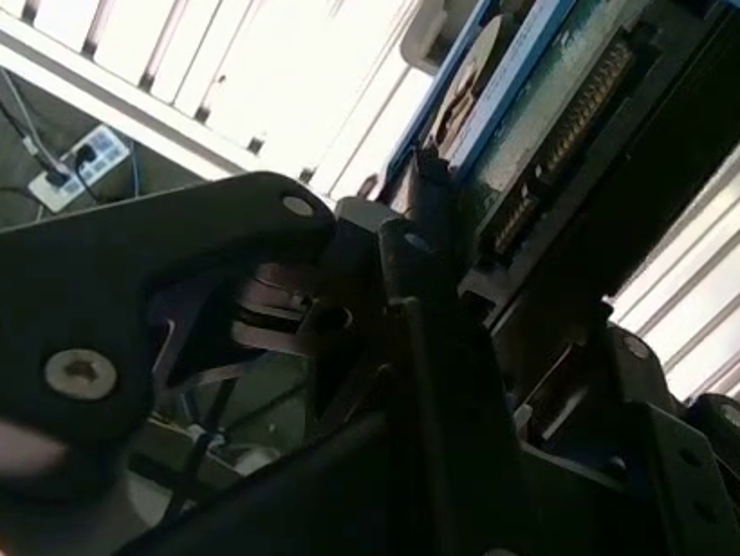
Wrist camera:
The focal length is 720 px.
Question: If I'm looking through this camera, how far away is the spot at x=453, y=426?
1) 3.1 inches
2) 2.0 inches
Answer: 1)

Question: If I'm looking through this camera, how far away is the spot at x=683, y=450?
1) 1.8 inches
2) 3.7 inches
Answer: 2)

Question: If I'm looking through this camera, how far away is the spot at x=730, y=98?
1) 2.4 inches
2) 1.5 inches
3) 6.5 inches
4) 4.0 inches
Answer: 4)

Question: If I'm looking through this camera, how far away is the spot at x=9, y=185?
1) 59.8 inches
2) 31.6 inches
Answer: 1)

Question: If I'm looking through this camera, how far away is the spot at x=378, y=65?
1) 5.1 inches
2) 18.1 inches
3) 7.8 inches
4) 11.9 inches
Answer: 2)

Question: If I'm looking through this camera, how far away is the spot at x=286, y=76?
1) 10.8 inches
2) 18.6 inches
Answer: 2)

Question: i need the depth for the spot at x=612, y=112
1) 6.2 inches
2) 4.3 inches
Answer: 2)

